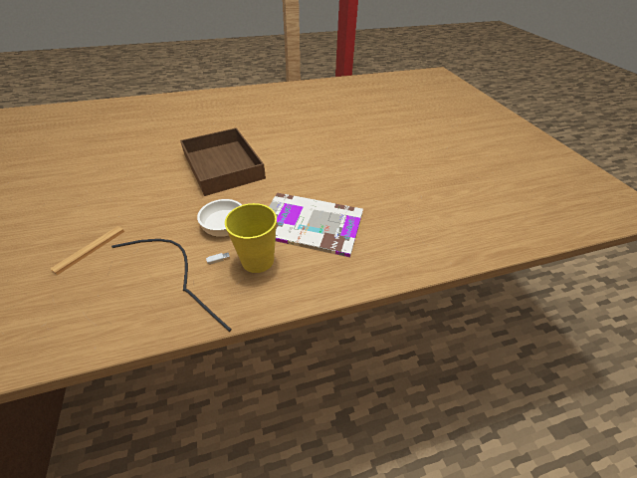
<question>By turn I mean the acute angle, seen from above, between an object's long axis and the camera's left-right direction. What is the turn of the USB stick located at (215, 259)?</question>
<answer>Around 23 deg.</answer>
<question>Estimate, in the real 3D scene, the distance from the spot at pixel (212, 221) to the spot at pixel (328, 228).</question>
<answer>Around 255 mm.</answer>
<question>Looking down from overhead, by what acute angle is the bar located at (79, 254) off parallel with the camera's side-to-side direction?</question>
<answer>Around 57 deg.</answer>
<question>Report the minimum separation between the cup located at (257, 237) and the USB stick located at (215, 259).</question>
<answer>Around 23 mm.</answer>
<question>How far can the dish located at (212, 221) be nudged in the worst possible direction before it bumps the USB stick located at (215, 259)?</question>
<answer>Around 45 mm.</answer>
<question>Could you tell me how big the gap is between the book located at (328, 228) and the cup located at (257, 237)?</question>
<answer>Around 26 mm.</answer>
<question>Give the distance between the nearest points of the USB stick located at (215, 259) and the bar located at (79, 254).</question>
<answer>Around 209 mm.</answer>
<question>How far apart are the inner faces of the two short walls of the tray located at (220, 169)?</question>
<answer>Around 201 mm.</answer>
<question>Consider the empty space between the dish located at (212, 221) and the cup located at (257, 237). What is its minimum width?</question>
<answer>Around 50 mm.</answer>
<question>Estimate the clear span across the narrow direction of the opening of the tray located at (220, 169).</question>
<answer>Around 150 mm.</answer>
